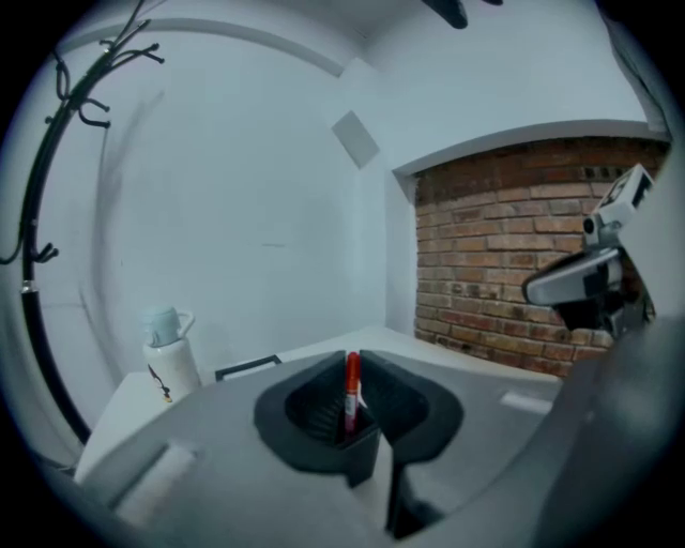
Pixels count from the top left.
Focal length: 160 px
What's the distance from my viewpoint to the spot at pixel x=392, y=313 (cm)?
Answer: 62.2
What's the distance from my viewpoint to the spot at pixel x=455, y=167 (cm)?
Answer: 51.7
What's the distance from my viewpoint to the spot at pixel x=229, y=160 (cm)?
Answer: 36.7
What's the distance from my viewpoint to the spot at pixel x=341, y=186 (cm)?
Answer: 62.8
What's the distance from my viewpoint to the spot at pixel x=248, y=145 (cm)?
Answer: 39.4
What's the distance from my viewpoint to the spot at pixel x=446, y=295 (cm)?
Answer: 58.2
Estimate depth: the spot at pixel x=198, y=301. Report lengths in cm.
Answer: 34.4
